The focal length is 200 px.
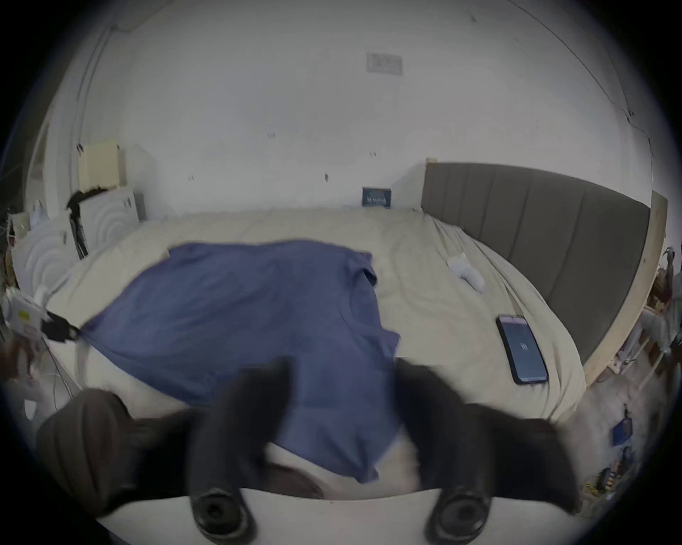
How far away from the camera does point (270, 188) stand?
115.9 cm

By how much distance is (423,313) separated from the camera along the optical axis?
333 millimetres

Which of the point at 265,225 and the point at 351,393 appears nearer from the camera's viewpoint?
the point at 351,393

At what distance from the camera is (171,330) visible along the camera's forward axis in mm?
254

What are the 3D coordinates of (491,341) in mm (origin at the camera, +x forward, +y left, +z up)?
(264, -251, -114)

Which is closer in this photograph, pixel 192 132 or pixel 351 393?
pixel 351 393

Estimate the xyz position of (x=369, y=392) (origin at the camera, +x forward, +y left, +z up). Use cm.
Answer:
(21.4, -3.5, -14.3)

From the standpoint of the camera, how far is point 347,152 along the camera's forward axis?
1.065m

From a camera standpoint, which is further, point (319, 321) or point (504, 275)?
point (504, 275)

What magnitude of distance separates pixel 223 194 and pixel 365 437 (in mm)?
1468

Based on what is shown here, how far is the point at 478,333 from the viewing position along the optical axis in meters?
0.281

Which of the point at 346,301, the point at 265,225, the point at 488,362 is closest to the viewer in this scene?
the point at 488,362

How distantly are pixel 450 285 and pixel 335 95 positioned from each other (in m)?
1.204

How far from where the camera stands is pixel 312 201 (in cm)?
120.7

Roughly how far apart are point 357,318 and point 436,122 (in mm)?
1323

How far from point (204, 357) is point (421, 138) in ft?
4.616

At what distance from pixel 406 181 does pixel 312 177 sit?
584 millimetres

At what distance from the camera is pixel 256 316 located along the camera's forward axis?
31.9 cm

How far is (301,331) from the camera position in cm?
28.8

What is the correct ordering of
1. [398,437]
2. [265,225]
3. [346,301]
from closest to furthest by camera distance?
[398,437], [346,301], [265,225]

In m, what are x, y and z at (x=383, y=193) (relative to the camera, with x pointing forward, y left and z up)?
(1.179, -0.266, 0.494)

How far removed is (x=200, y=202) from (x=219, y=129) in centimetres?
53.1

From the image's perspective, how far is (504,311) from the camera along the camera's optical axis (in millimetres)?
314
